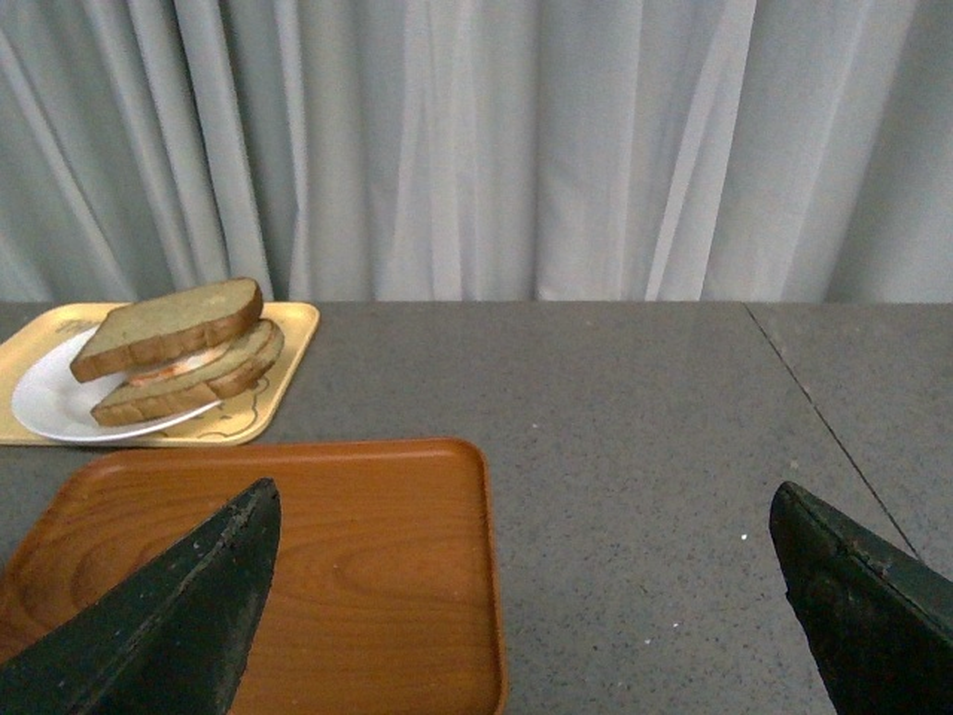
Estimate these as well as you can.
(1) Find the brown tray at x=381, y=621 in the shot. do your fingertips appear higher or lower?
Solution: Higher.
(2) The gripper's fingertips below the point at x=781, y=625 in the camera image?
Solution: No.
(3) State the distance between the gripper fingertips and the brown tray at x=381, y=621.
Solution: 28.3 centimetres.
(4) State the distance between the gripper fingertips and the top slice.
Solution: 44.8 centimetres.
